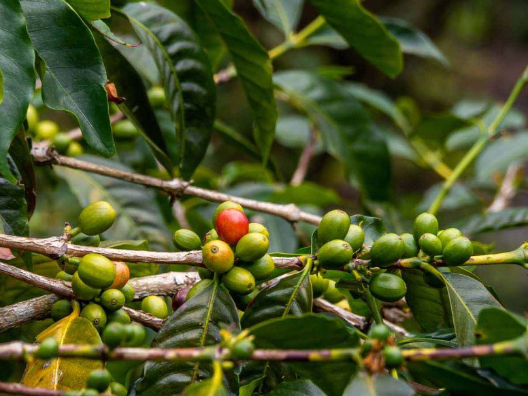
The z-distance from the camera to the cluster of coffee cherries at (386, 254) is 358 millimetres.
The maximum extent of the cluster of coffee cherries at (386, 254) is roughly 63 millimetres.
